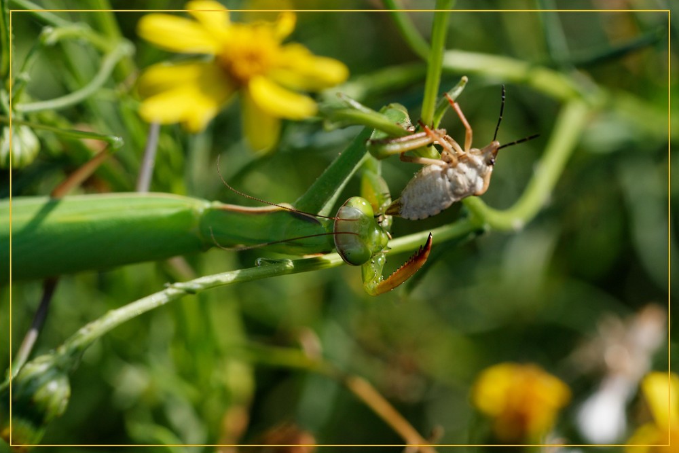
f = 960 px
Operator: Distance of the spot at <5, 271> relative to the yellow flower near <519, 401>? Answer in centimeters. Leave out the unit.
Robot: 9.2
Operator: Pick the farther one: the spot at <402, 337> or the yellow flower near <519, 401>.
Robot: spot at <402, 337>
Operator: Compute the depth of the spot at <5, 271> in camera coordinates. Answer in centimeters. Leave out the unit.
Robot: 13.4
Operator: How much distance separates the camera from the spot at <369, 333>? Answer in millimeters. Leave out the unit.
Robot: 206
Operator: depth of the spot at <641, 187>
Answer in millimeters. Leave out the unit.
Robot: 202
